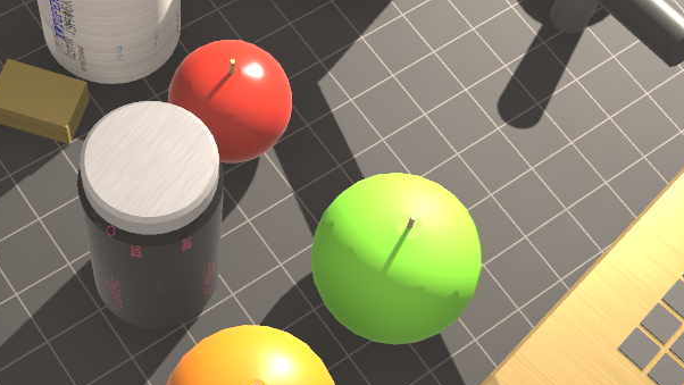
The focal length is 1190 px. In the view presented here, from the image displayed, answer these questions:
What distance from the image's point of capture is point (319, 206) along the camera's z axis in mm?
629

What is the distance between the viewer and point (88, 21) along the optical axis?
58.7 centimetres

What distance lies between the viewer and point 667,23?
0.53 meters

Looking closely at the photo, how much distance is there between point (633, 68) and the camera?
690 mm

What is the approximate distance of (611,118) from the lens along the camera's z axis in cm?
67.3

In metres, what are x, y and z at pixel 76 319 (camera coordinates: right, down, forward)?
(-0.130, 0.062, 0.587)

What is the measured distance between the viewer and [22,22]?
2.152 feet

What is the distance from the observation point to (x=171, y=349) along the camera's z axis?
58.6cm

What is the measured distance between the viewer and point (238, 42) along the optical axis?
1.988 ft

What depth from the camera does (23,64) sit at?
24.54 inches

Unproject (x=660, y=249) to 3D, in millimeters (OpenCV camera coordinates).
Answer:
(168, 30, 627)

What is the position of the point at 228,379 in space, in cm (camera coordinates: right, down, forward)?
(-4.8, 8.0, 50.8)
